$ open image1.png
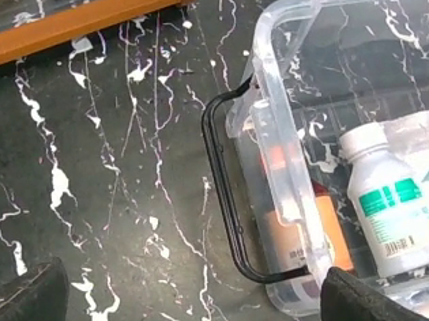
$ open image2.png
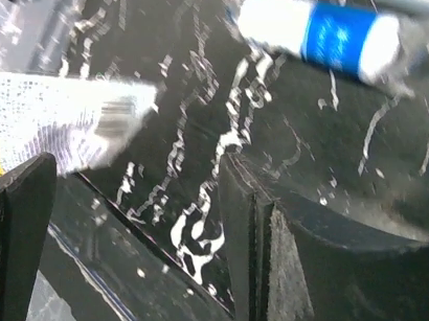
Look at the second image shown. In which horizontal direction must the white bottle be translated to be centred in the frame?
left
